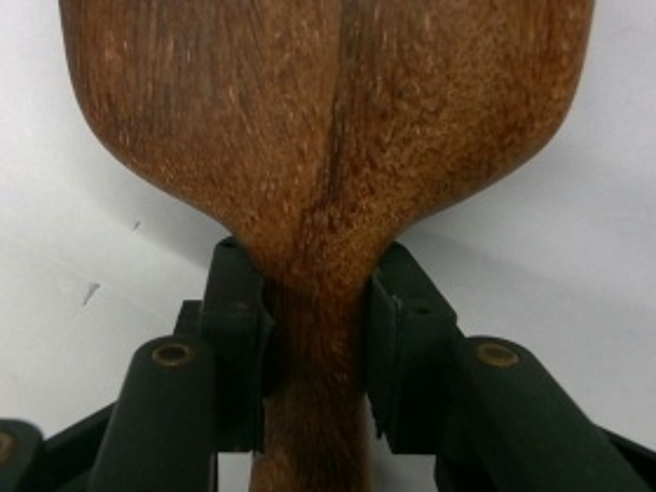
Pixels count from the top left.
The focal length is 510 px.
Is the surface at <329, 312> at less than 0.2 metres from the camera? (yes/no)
yes

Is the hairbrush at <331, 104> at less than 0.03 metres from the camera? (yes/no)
no

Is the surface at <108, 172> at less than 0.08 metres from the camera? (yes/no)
no

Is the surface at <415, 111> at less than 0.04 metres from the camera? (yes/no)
no

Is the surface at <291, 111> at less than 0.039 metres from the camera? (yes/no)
no

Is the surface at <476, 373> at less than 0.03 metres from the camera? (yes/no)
no

